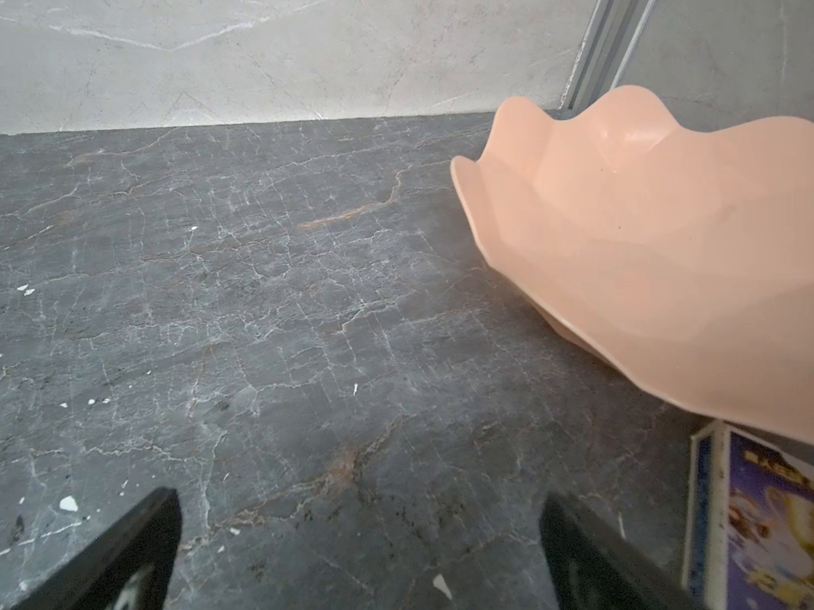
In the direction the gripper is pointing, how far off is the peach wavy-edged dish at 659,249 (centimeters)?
17.5 cm
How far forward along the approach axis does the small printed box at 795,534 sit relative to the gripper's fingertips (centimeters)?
2.2 cm
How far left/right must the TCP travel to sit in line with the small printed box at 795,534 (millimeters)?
162 mm to the right
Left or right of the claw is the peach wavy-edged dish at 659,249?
right
